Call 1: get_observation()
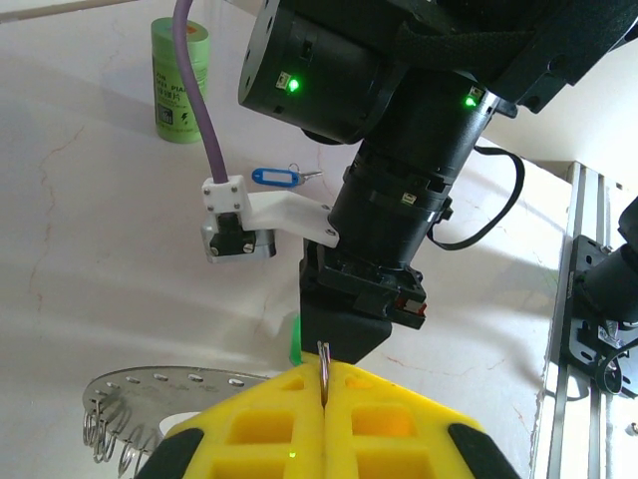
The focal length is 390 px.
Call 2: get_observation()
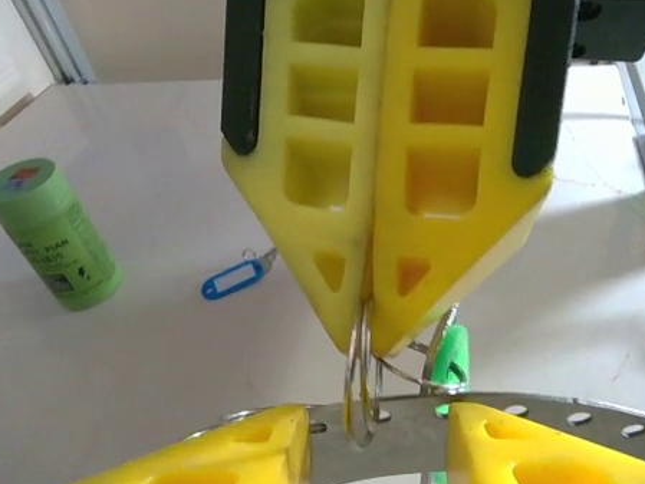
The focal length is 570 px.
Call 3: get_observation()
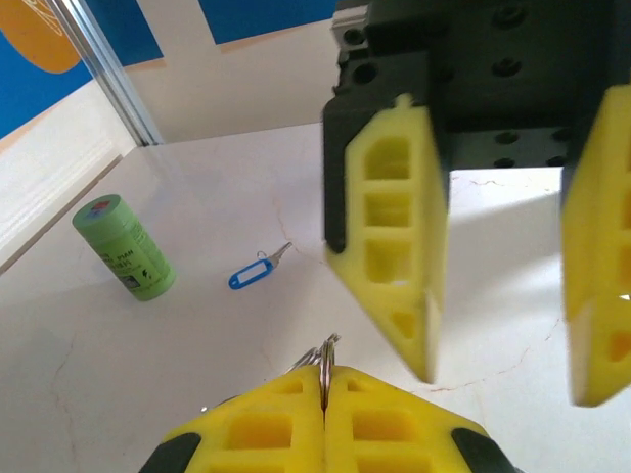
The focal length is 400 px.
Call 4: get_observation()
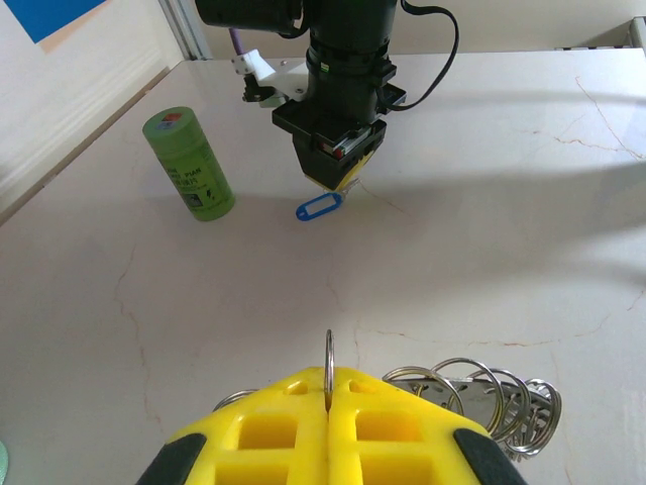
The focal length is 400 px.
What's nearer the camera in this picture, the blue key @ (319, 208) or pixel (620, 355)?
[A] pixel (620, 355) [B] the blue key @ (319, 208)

[A] pixel (620, 355)

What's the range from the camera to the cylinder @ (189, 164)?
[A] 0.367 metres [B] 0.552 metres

[A] 0.367 metres

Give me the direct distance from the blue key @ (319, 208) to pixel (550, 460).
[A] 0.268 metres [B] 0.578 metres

[A] 0.268 metres

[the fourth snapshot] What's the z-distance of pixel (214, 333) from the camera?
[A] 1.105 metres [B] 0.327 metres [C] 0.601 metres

[B] 0.327 metres

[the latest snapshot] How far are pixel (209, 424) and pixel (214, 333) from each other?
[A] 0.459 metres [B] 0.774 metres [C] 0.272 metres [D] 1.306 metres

[C] 0.272 metres

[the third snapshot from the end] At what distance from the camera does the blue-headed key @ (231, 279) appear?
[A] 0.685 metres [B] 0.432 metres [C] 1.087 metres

[B] 0.432 metres

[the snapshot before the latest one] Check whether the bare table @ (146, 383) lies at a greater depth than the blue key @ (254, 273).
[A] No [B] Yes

[A] No

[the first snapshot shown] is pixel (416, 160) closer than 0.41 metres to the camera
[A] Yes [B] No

[A] Yes

